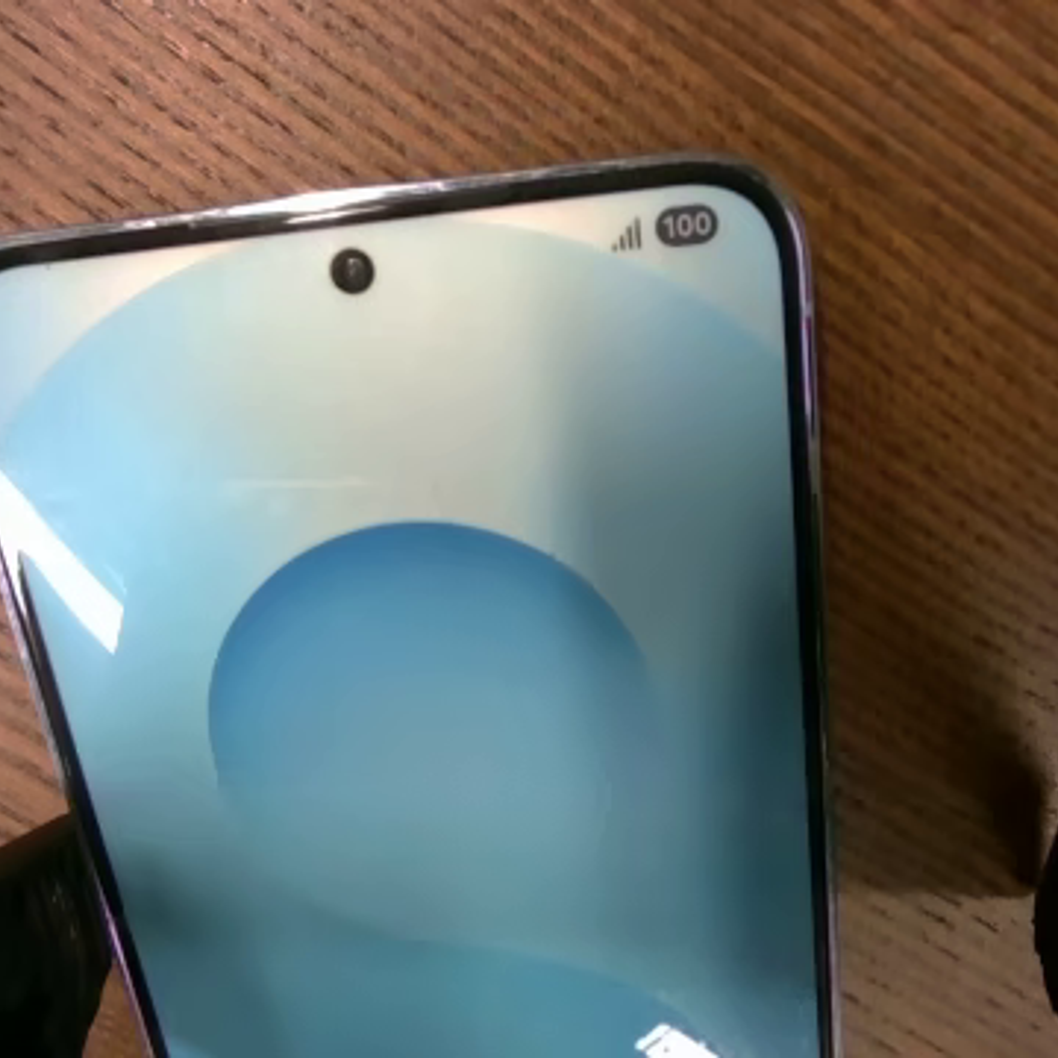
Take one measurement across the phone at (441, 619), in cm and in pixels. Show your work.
Actual size ~ 7.5 cm
Opposite edges: (20, 638), (818, 603)
Apparent size = sqrt((818 - 20)**2 + (638 - 603)**2) = 799 px
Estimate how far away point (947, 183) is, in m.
0.083
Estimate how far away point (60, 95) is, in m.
0.080
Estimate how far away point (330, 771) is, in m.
0.089
